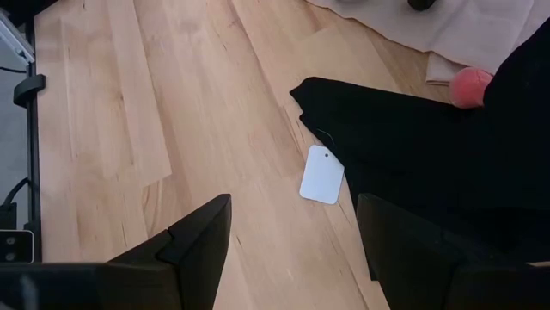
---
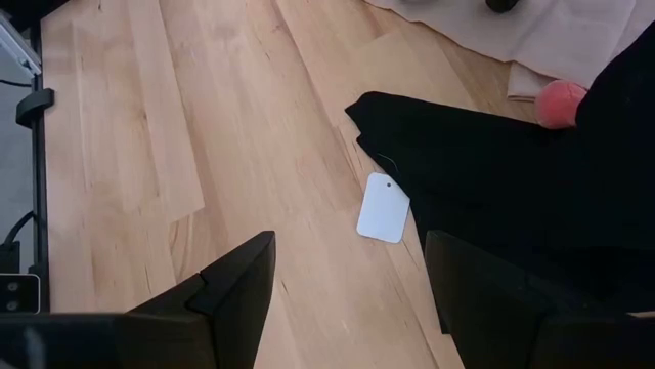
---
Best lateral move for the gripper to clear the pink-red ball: left.
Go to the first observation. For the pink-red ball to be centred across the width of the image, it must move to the left.
